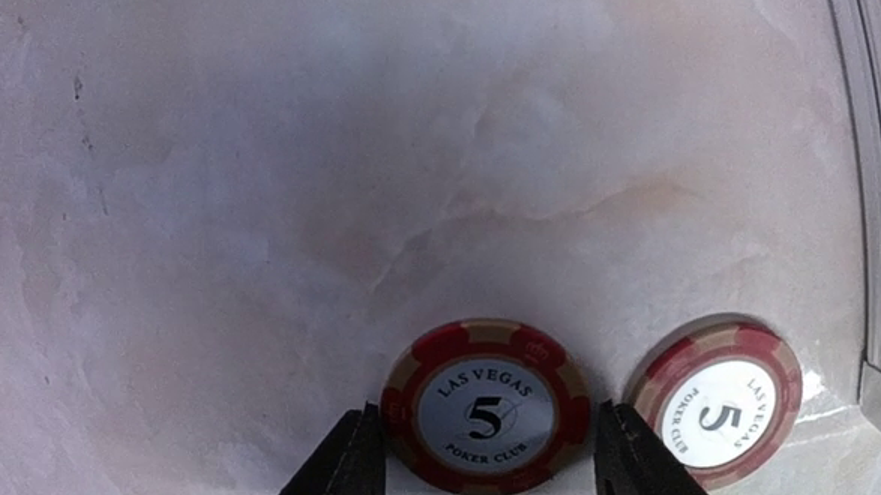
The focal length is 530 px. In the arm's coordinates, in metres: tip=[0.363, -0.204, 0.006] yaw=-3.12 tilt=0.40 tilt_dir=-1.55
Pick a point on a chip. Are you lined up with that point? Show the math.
Chip: pixel (485, 408)
Going straight down, the gripper lands at: (488, 431)
Gap right in the image ≈ 0.000 m
Gap up in the image ≈ 0.006 m
Image right, in the arm's axes = (cos(yaw), sin(yaw)) = (cos(-3.12), sin(-3.12)) = (-1.000, -0.022)
Image up, in the arm's axes = (-sin(yaw), cos(yaw)) = (0.022, -1.000)
Move = gap right · image right + gap up · image up = 0.000 · (-1.000, -0.022) + 0.006 · (0.022, -1.000) = (0.000, -0.006) m
Target = tip + move = (0.363, -0.204) + (0.000, -0.006) = (0.363, -0.210) m
Distance to move = √(0.000² + (-0.006)²) = 0.006 m
Lined up (within 0.02 m)? 0.006 < 0.02, so yes
